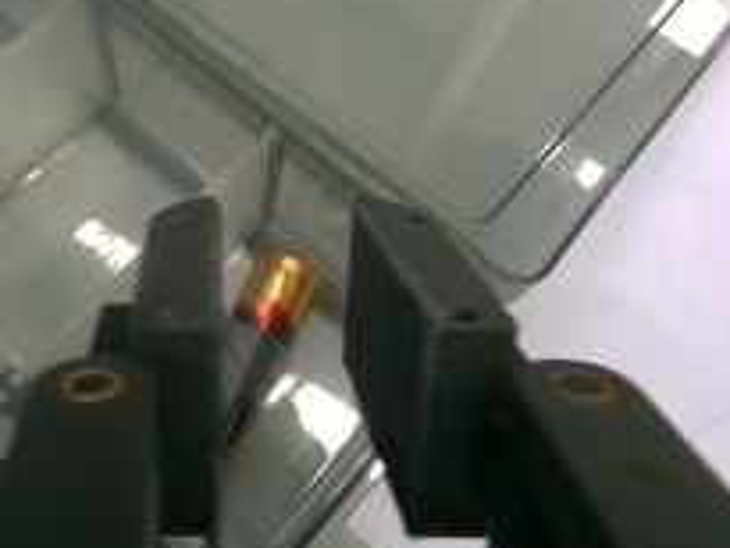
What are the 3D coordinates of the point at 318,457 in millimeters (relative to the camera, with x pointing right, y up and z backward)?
(-10, -37, -160)

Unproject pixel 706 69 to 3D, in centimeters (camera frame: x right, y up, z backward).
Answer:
(8.3, 5.1, -20.9)

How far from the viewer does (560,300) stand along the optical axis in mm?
182

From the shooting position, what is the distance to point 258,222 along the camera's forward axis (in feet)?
0.546

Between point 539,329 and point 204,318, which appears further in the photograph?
point 539,329

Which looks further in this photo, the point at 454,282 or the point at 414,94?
the point at 414,94

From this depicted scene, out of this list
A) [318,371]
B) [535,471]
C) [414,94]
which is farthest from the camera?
[414,94]

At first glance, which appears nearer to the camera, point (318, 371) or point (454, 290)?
point (454, 290)

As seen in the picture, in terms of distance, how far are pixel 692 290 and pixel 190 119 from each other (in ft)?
0.392

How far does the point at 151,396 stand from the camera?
6.7 centimetres

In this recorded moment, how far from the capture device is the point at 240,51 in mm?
188

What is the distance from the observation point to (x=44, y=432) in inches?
2.36

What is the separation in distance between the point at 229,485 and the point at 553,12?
142mm

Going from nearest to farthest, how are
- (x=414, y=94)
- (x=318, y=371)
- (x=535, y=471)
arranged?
(x=535, y=471) → (x=318, y=371) → (x=414, y=94)

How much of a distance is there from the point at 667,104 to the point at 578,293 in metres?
0.057

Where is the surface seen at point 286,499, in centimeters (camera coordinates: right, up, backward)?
(-1.6, -4.5, -15.6)

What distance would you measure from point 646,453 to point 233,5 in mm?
161

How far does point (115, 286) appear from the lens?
0.154 meters

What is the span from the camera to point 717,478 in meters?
0.065

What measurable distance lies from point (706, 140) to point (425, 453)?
153 millimetres

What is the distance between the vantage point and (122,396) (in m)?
0.066

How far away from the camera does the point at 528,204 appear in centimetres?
18.8

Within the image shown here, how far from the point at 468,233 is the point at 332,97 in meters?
0.045
